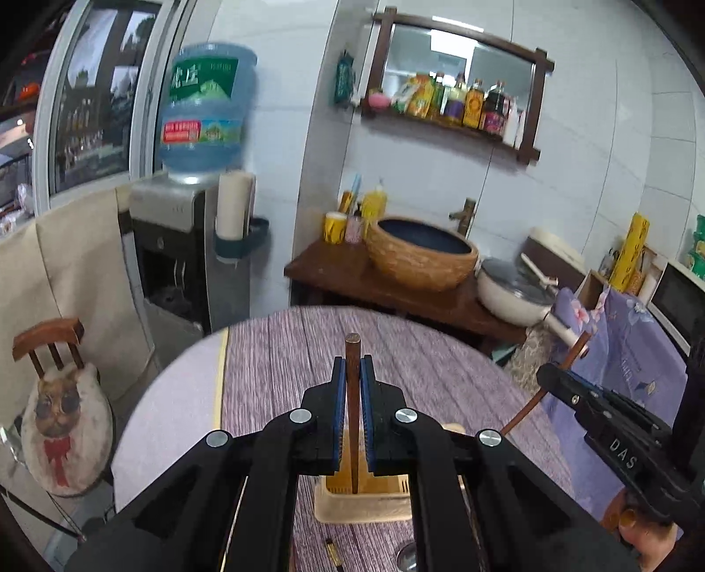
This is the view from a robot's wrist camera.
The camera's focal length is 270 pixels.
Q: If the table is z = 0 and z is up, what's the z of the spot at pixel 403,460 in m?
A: 0.302
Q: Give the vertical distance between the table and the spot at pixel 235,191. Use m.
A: 0.238
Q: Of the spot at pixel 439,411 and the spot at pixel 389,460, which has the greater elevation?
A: spot at pixel 389,460
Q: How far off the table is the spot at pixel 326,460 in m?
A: 0.299
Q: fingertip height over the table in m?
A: 0.274
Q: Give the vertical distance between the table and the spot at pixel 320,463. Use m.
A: 0.297
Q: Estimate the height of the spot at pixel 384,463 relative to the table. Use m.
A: 0.301
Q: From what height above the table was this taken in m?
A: 0.369
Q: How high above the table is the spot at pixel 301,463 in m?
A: 0.296
